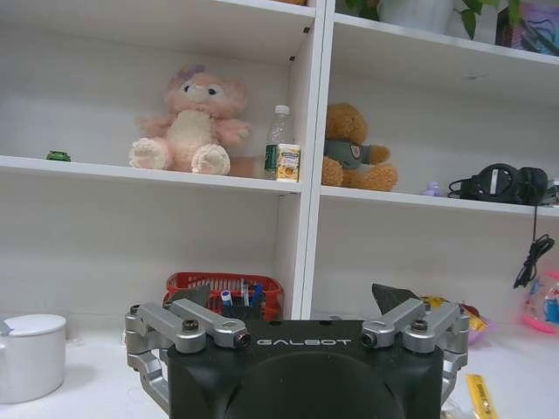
Point [128, 291] sits deeper in the scene than the tiny green trinket near [58, 156], by 200 mm.
The camera sees point [64, 254] at a depth of 812 mm.
The range from the camera to point [296, 125] is 756 mm.
